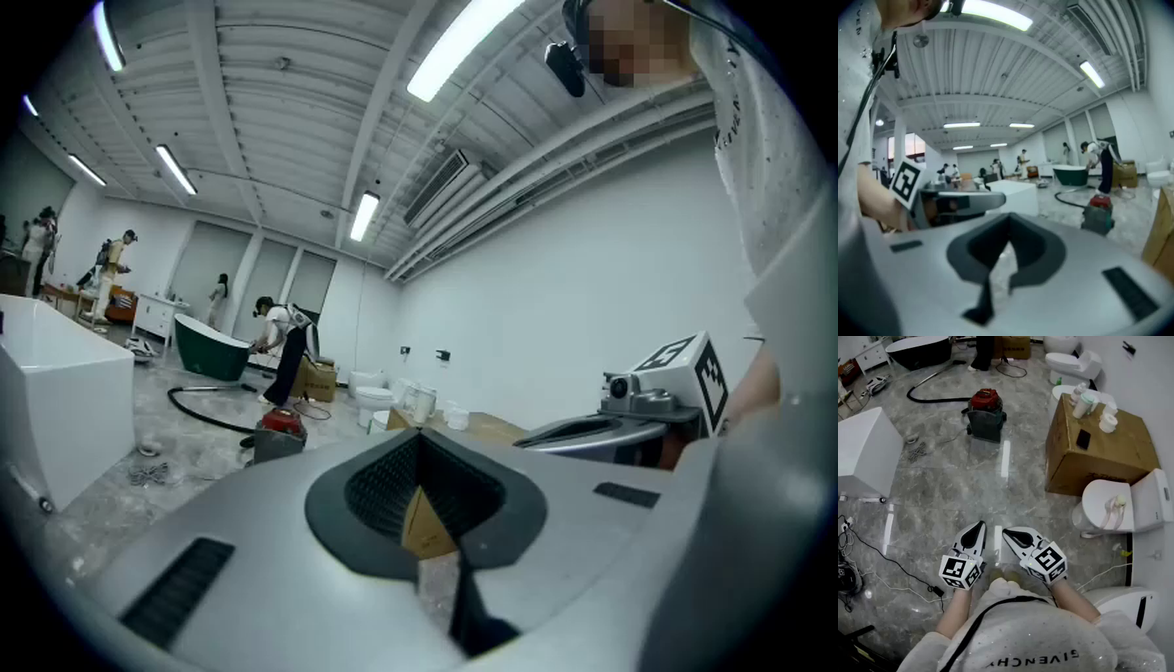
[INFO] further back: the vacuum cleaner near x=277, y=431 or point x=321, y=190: point x=321, y=190
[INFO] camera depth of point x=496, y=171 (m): 1.57
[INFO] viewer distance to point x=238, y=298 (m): 3.09
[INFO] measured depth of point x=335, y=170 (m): 1.94
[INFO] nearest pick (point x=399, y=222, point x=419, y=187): point x=419, y=187
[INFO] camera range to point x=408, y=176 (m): 1.94
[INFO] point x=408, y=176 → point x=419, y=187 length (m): 0.22
